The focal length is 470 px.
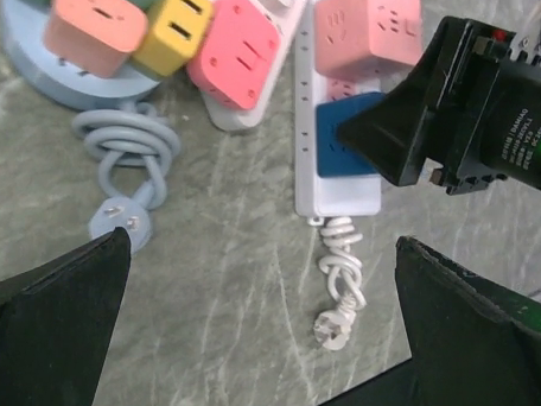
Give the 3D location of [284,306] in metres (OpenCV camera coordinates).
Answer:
(0.012, 0.086, 0.390)

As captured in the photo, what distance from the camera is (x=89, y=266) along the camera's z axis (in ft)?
0.393

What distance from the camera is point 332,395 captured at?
0.422 metres

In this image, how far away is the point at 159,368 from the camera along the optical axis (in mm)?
327

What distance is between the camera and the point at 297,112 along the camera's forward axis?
39.2cm

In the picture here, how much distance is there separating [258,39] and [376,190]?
0.178m

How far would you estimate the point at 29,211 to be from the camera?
0.912 ft

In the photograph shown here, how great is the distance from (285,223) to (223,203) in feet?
0.202

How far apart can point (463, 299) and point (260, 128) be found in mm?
297

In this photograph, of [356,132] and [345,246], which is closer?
[356,132]

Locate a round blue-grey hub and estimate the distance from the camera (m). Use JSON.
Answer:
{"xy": [32, 50], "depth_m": 0.253}

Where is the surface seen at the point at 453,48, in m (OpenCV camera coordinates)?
(0.098, -0.082, 0.242)

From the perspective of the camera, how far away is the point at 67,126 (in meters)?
0.289

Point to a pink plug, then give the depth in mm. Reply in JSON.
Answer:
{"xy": [241, 52], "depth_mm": 297}

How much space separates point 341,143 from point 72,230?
7.49 inches

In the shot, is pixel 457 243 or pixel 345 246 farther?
pixel 457 243

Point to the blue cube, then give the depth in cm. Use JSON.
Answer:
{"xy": [331, 157], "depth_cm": 36.4}

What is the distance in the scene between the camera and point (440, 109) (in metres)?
0.261

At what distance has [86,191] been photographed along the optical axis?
0.974 feet

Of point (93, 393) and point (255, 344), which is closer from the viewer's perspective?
point (93, 393)
